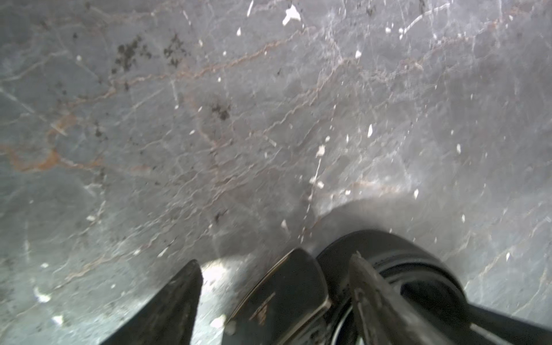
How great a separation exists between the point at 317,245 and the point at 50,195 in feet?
0.46

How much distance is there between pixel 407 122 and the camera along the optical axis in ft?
0.44

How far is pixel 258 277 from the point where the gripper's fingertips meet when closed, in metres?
0.03

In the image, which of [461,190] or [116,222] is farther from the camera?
[461,190]

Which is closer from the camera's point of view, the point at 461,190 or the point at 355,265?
the point at 355,265

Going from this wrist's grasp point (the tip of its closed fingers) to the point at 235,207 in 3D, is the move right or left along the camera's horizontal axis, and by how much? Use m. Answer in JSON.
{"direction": "left", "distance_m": 0.023}

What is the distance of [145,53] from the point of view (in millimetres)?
91

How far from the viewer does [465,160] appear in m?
0.15

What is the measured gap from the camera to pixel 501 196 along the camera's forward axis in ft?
0.56

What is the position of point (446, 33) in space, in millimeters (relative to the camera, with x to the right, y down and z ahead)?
(122, -89, 137)

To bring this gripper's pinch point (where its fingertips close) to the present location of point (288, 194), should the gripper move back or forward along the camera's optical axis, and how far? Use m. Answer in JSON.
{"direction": "forward", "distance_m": 0.021}

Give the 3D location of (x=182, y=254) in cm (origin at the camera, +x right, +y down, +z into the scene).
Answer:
(-5.0, 4.4, 10.4)

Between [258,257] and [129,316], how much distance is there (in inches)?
2.78

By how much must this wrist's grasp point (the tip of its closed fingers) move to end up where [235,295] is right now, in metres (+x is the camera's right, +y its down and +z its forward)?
(-0.023, 0.021, 0.018)

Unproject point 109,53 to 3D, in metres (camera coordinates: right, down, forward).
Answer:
(-0.075, -0.048, 0.088)

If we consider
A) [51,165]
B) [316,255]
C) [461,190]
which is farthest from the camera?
[461,190]

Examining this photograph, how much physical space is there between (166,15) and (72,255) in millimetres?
115

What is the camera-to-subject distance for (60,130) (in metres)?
0.09

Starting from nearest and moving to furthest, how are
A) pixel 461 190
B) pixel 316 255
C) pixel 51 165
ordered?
1. pixel 51 165
2. pixel 316 255
3. pixel 461 190

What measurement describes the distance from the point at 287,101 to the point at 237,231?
0.07 meters

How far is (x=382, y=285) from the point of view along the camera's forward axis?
73mm

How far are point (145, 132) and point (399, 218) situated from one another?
16.9 centimetres

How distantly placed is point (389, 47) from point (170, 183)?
0.15 metres

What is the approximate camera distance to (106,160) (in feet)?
0.30

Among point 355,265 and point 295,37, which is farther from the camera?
point 295,37

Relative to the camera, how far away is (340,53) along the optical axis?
11.7 centimetres

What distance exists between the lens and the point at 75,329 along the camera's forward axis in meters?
0.09
